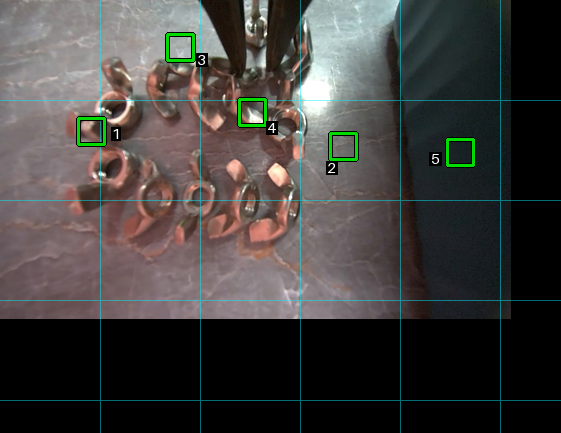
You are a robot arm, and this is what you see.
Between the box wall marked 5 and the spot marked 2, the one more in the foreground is the box wall marked 5.
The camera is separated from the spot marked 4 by 9 cm.
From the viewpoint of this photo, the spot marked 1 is 7 cm away.
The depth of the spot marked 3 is 11 cm.
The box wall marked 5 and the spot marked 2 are 4 cm apart.
